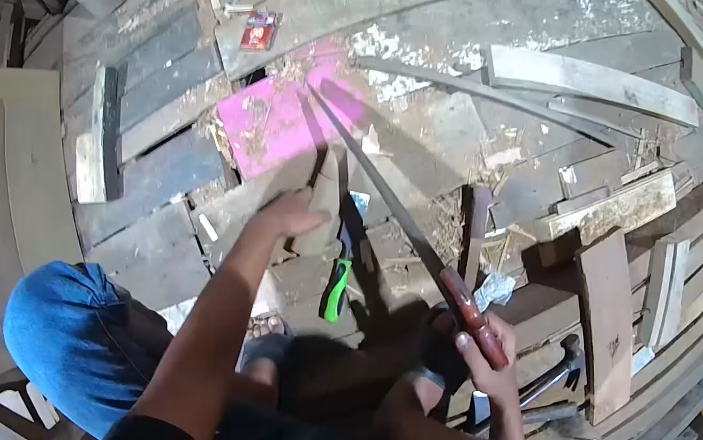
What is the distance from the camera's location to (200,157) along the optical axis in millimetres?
654

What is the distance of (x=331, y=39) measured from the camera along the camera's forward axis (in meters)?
0.601

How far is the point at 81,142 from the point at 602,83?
1.237 meters

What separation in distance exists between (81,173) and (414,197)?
2.564 feet

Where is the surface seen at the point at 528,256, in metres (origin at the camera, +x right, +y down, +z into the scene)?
(0.374, 0.074, 0.618)

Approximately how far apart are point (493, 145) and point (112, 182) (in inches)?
34.22

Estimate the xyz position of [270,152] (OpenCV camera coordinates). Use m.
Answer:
(-0.159, -0.135, 0.632)

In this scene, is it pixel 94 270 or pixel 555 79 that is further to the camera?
pixel 555 79

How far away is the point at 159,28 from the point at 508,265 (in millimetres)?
976

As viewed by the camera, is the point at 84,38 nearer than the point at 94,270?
No

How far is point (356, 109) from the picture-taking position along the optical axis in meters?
0.617

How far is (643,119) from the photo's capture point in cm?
56.0

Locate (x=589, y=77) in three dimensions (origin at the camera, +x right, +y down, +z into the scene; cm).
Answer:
(52.9, -32.0, 53.9)

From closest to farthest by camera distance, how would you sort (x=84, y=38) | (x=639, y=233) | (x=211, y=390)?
(x=211, y=390), (x=639, y=233), (x=84, y=38)

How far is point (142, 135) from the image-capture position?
0.646 m

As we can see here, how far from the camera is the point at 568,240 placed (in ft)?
1.902

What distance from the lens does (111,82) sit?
597 millimetres

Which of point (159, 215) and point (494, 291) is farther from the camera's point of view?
point (159, 215)

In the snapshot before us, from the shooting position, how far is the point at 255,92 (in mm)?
627

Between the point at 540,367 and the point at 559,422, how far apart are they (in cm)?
20.7

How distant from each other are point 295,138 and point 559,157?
0.553m

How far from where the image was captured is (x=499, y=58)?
54.9 cm

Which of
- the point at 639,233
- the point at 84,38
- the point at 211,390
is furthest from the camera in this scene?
the point at 84,38
